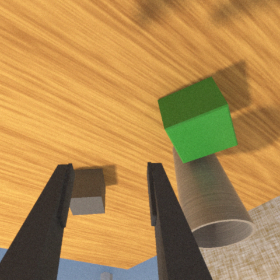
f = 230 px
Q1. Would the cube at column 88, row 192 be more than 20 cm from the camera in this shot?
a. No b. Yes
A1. b

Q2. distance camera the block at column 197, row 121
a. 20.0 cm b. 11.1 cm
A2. a

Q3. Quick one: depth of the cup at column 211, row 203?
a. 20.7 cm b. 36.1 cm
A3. a

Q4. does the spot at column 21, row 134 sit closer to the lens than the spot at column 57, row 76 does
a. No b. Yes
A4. a

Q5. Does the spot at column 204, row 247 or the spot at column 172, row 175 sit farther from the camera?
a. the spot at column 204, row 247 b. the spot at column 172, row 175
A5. b

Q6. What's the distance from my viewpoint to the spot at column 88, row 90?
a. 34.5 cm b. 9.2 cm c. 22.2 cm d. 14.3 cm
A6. c

